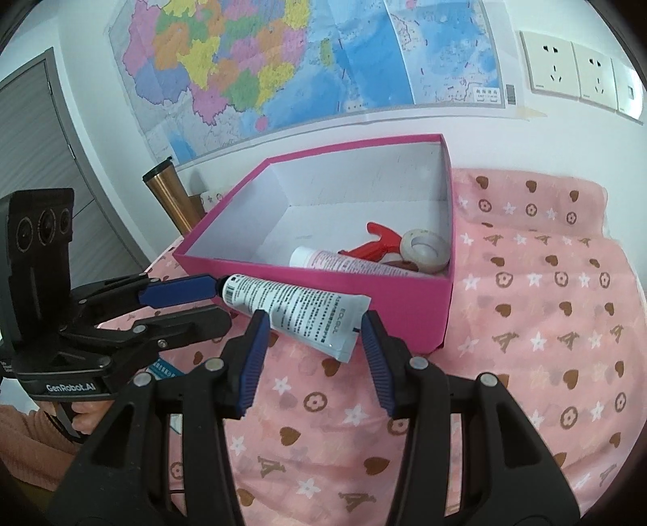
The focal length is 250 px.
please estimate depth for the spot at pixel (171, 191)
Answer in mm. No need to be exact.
About 493 mm.
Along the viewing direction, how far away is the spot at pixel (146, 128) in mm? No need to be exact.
About 573 mm.
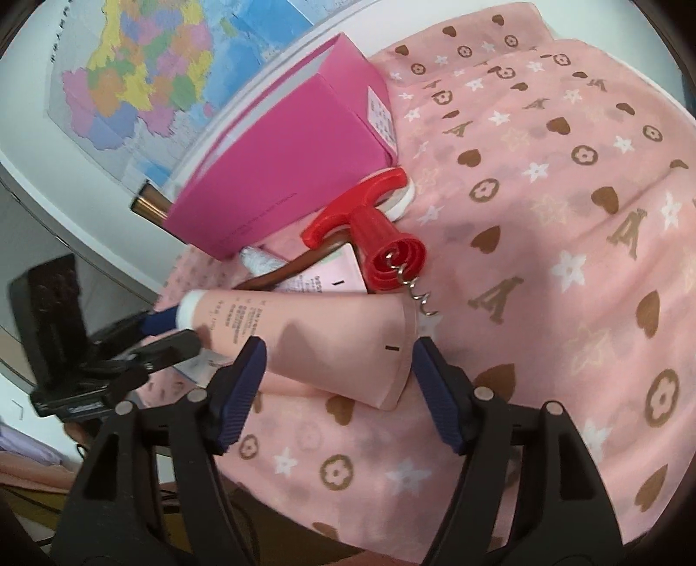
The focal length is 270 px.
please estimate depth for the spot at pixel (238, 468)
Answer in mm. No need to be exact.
About 147 mm.
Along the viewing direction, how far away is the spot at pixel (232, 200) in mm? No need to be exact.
About 255 mm.
